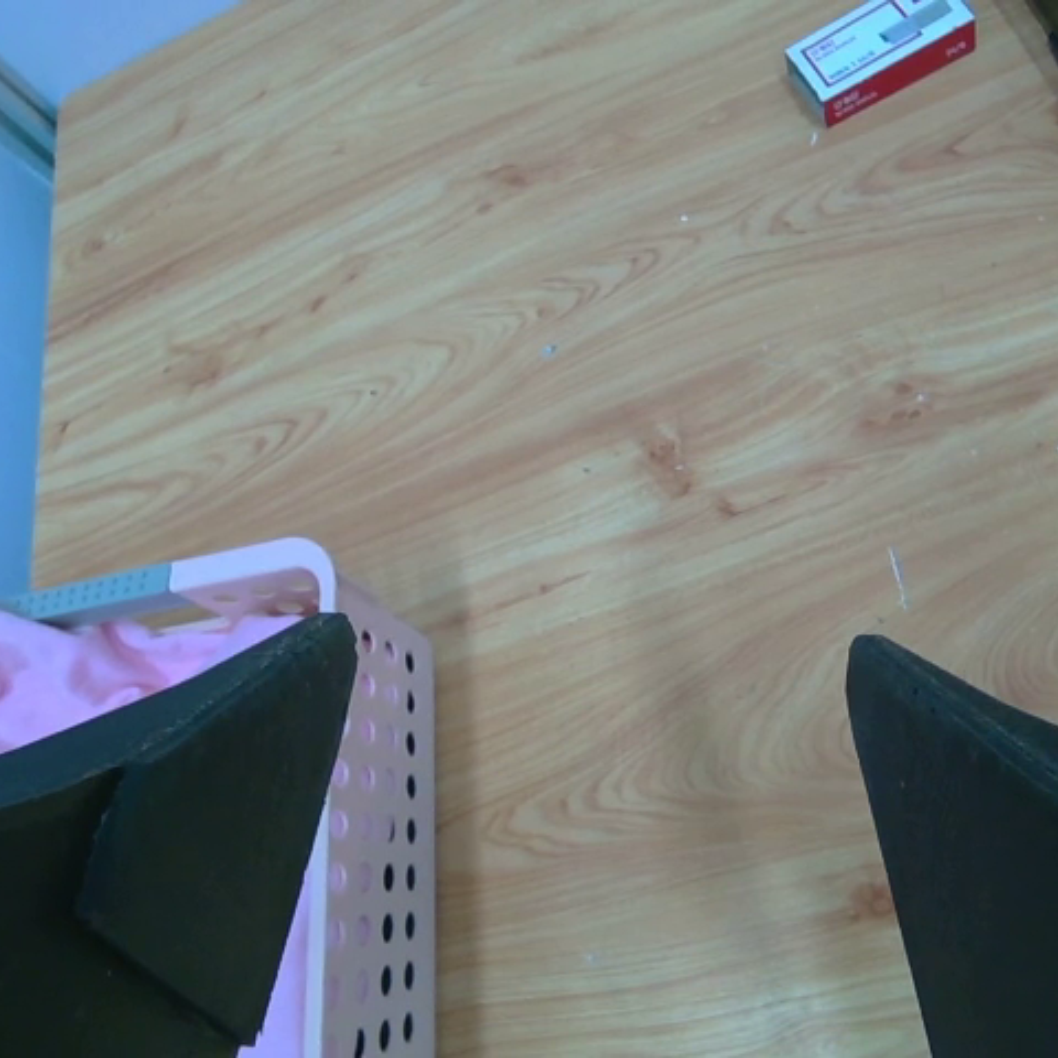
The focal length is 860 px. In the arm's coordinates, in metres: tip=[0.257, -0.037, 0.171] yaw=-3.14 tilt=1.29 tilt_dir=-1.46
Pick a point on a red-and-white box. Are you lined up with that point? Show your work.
Red-and-white box: pixel (858, 60)
Spot straight below the gripper: (754, 769)
Error right in the image ≈ 0.060 m
Error up in the image ≈ 0.284 m
Image right, in the arm's axes = (cos(yaw), sin(yaw)) = (cos(-3.14), sin(-3.14)) = (-1.000, -0.002)
Image up, in the arm's axes = (-sin(yaw), cos(yaw)) = (0.002, -1.000)
Move = error right * image right + error up * image up = 0.060 * (-1.000, -0.002) + 0.284 * (0.002, -1.000) = (-0.059, -0.284) m
Goal = tip + move = (0.257, -0.037) + (-0.059, -0.284) = (0.198, -0.321) m
Distance to move = sqrt((-0.059)^2 + (-0.284)^2) = 0.290 m
Lined up (within 0.02 m)? 0.290 >= 0.02, so no
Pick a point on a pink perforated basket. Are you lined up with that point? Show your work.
Pink perforated basket: pixel (369, 1003)
Spot straight below the gripper: (754, 769)
Error right in the image ≈ -0.105 m
Error up in the image ≈ -0.072 m
Image right, in the arm's axes = (cos(yaw), sin(yaw)) = (cos(-3.14), sin(-3.14)) = (-1.000, -0.002)
Image up, in the arm's axes = (-sin(yaw), cos(yaw)) = (0.002, -1.000)
Move = error right * image right + error up * image up = -0.105 * (-1.000, -0.002) + (-0.072) * (0.002, -1.000) = (0.105, 0.072) m
Goal = tip + move = (0.257, -0.037) + (0.105, 0.072) = (0.362, 0.035) m
Distance to move = sqrt(0.105^2 + 0.072^2) = 0.127 m
Lined up (within 0.02 m)? 0.127 >= 0.02, so no
